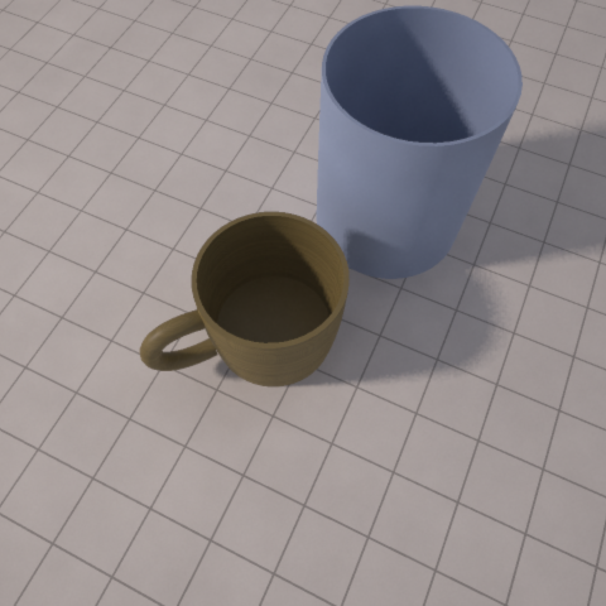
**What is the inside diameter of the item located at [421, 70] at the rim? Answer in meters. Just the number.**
0.09

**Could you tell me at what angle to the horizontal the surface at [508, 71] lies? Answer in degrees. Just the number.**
89

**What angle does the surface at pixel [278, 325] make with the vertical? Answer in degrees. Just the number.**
90

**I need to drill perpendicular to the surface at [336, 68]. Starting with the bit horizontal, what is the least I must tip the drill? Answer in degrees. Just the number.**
0

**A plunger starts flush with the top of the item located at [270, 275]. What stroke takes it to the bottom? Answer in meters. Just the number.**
0.05

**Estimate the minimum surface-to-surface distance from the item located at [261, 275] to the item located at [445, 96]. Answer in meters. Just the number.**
0.02

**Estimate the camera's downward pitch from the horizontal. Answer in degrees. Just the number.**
62

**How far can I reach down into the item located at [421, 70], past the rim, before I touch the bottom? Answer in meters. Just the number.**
0.11

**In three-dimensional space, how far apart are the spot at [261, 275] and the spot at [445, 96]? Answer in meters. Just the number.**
0.14

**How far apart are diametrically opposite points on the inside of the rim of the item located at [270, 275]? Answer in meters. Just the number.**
0.07

